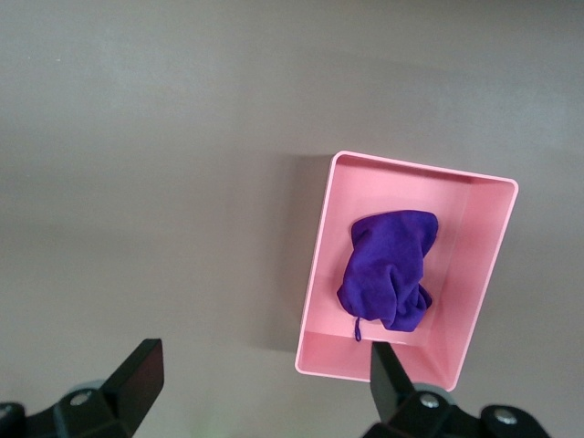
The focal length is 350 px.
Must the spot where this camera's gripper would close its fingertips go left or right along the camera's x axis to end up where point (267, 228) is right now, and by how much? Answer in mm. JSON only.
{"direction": "left", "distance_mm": 31}

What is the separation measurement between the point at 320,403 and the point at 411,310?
252mm

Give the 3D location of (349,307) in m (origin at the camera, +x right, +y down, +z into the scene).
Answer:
(0.090, 0.140, 0.570)

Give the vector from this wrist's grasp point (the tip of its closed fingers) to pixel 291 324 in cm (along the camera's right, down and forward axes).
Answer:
(0.6, 11.8, 43.9)

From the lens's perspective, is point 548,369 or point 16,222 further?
point 548,369

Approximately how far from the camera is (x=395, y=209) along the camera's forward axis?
1.814 ft

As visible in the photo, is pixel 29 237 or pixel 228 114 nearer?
pixel 228 114

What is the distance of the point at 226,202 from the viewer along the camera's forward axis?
1.801 feet

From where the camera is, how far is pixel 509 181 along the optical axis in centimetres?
44.2

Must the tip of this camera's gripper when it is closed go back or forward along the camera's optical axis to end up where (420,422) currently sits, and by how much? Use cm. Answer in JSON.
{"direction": "back", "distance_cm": 6.9}

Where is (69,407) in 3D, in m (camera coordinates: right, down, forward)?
(-0.064, 0.054, 0.100)

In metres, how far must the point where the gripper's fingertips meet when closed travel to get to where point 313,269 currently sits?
0.313

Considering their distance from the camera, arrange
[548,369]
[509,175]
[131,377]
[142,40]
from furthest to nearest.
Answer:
[548,369]
[509,175]
[142,40]
[131,377]

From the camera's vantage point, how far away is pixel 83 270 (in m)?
0.578

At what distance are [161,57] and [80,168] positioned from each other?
0.208 meters

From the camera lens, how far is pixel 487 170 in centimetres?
53.9

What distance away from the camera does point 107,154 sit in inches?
20.93

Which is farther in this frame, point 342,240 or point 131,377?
point 342,240

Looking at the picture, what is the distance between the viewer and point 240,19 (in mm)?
488

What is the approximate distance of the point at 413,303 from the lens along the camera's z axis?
557mm

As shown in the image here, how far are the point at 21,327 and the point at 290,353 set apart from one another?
0.467 m

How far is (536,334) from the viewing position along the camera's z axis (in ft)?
1.989

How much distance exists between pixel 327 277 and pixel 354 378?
0.513 ft

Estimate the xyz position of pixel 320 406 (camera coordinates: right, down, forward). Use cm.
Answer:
(4.8, 34.1, 64.3)

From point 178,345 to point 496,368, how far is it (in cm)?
56.4

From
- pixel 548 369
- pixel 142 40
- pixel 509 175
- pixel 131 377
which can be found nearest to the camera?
pixel 131 377

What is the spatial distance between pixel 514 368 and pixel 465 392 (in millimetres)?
95
